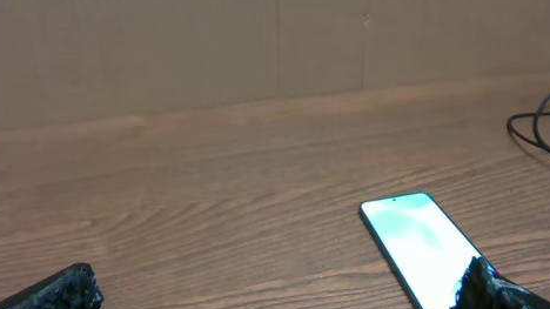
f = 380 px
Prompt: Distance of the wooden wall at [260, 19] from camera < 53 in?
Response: Yes

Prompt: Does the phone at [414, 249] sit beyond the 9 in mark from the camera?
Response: Yes

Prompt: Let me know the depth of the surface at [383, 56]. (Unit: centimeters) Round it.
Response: It's 64 cm away.

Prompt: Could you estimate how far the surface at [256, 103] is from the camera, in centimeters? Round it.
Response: It's about 61 cm away.

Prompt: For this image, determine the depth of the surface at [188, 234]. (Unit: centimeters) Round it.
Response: Roughly 36 cm from the viewpoint.

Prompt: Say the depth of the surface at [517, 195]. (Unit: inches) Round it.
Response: Somewhere near 15 in.

